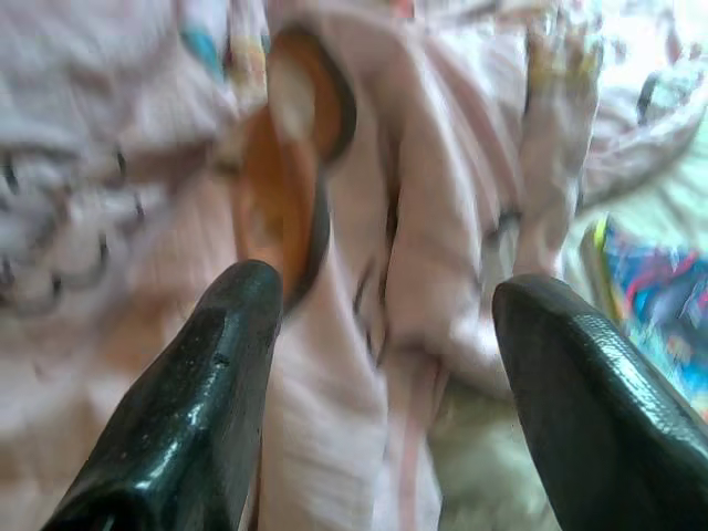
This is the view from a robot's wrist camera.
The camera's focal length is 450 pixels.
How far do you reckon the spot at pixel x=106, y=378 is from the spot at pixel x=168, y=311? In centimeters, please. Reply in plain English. The spot at pixel x=106, y=378 and the spot at pixel x=168, y=311 sit about 3.6 cm from each other.
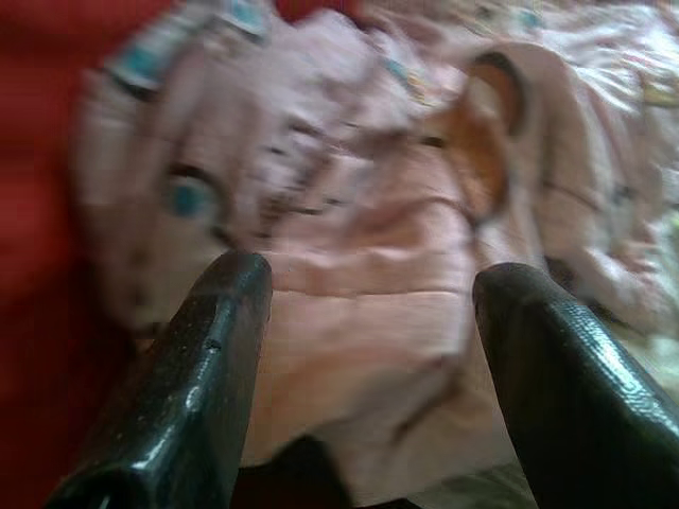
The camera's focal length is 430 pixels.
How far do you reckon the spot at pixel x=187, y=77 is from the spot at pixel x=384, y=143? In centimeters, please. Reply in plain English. The spot at pixel x=187, y=77 and the spot at pixel x=384, y=143 sit about 16.2 cm from each other.
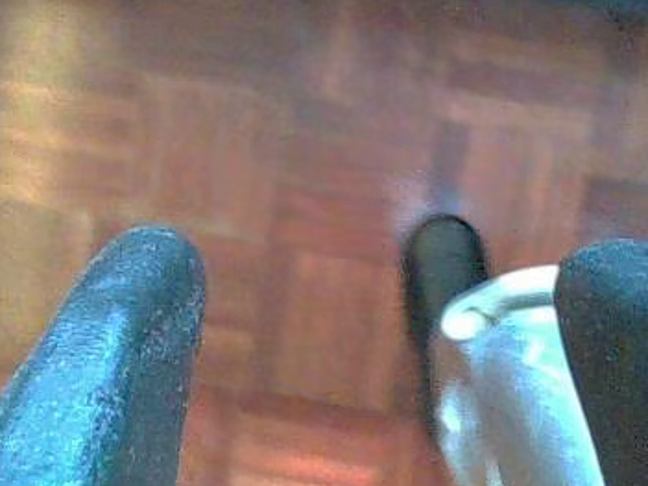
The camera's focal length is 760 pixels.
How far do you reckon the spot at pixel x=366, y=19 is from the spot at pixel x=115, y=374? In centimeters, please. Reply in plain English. The spot at pixel x=366, y=19 and the spot at pixel x=115, y=374 sit about 60.3 cm from each other.
